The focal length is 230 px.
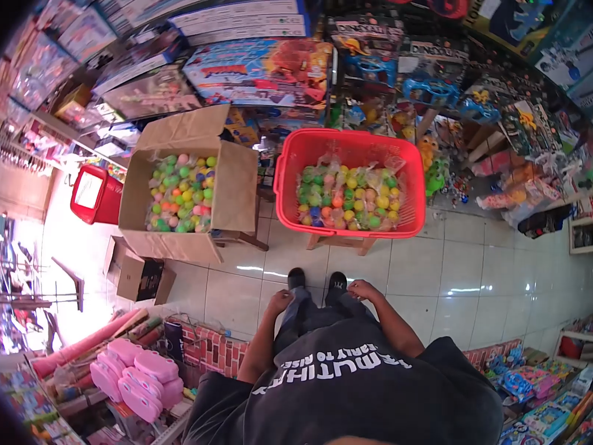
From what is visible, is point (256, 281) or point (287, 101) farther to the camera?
point (256, 281)

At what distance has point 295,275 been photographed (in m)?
1.371

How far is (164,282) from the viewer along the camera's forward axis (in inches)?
55.21

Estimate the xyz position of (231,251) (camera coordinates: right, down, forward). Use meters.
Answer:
(-0.438, 0.196, 1.496)

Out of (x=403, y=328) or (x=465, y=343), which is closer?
(x=403, y=328)

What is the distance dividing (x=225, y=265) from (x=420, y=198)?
130.0 centimetres

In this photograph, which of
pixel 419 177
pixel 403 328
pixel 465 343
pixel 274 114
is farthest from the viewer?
pixel 465 343

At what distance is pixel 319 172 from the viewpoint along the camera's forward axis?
29.32 inches

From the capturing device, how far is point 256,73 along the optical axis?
1.634ft

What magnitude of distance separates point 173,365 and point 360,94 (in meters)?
1.674

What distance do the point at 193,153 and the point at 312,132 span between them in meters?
0.418

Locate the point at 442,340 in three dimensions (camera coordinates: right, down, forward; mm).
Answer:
(246, 203, 291)

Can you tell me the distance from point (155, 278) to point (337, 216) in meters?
1.306

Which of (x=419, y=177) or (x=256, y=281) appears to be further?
(x=256, y=281)

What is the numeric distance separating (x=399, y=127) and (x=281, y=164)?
0.528 m

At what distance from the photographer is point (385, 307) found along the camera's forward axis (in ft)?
1.745

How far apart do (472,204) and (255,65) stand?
1619 mm

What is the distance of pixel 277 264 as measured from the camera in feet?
4.794

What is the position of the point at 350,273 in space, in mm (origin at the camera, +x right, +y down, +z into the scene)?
(336, 320, 1370)

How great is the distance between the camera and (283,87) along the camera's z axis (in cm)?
54.9

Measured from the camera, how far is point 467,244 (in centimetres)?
126.3

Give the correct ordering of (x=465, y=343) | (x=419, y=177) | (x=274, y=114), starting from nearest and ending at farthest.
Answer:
(x=419, y=177) < (x=274, y=114) < (x=465, y=343)

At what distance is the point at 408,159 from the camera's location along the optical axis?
610 millimetres
